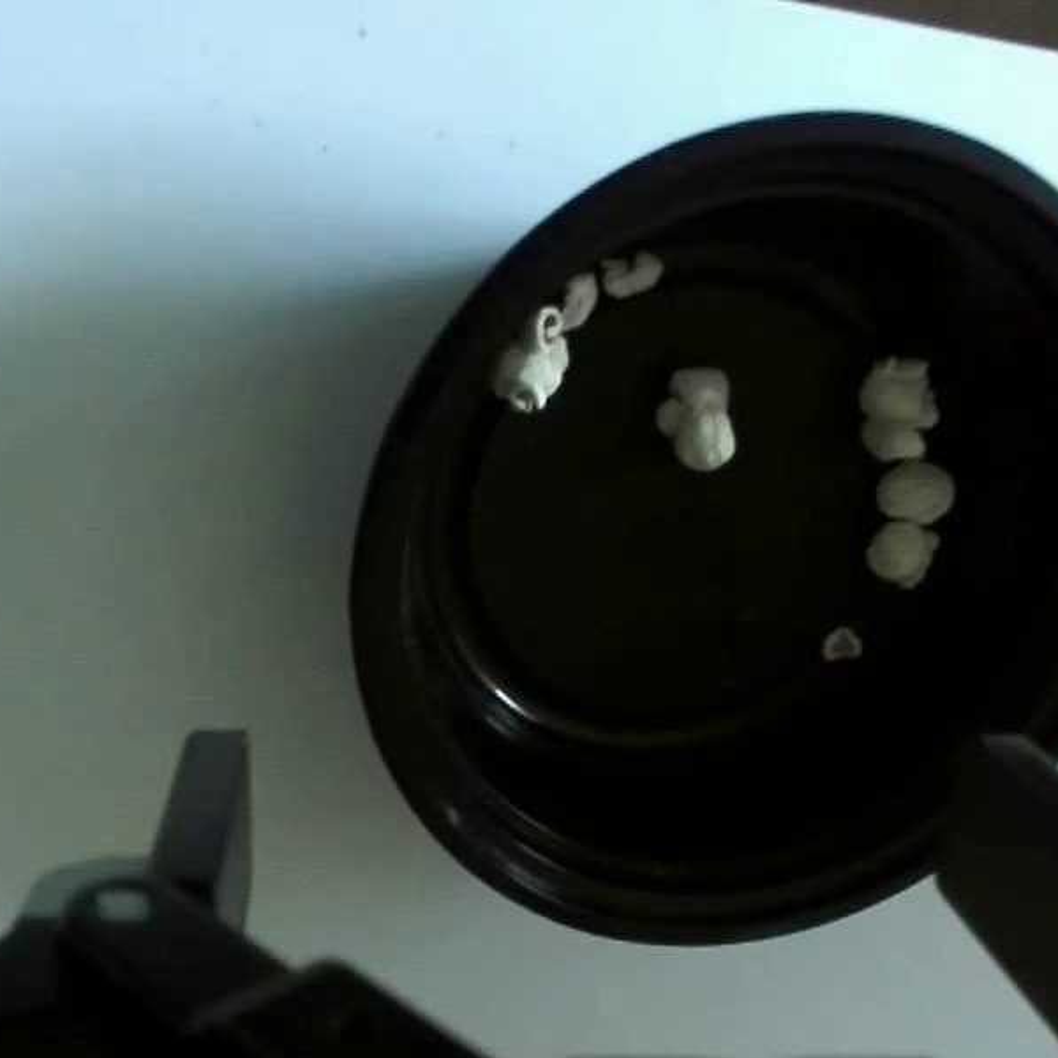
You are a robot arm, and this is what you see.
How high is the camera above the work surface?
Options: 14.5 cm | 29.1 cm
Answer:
29.1 cm
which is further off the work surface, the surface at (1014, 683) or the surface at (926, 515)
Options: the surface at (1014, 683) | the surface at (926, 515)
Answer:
the surface at (1014, 683)
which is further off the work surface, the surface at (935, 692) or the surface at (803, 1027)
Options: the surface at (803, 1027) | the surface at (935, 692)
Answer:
the surface at (935, 692)
